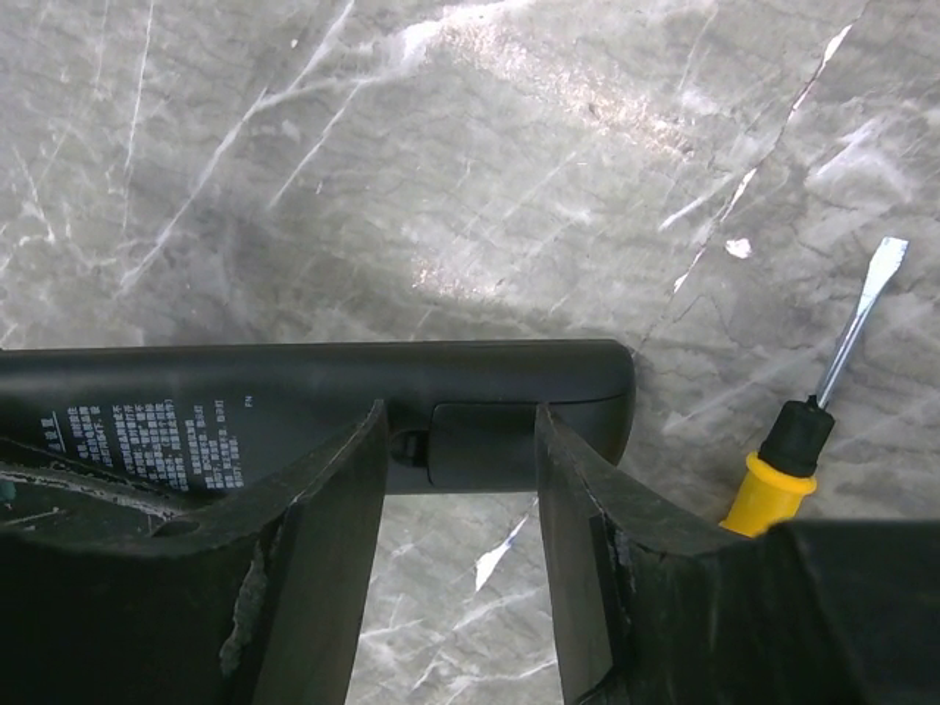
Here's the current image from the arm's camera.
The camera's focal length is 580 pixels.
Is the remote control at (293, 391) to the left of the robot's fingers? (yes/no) yes
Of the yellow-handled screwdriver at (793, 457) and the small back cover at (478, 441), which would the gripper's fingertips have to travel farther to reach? yellow-handled screwdriver
